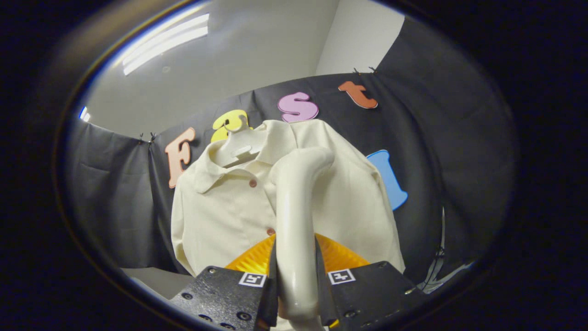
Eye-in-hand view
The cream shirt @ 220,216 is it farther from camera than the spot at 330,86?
no

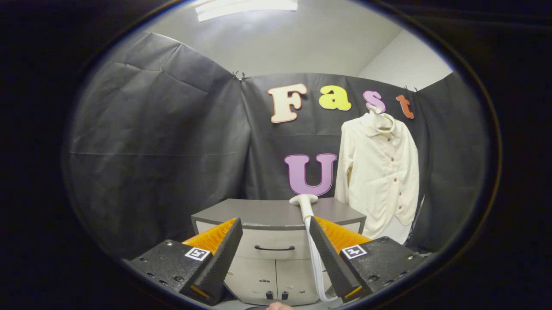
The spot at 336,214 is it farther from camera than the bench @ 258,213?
no

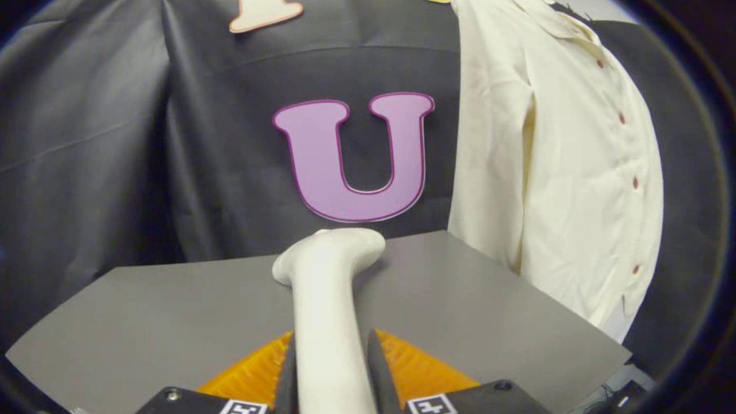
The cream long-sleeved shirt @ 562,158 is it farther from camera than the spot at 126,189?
no

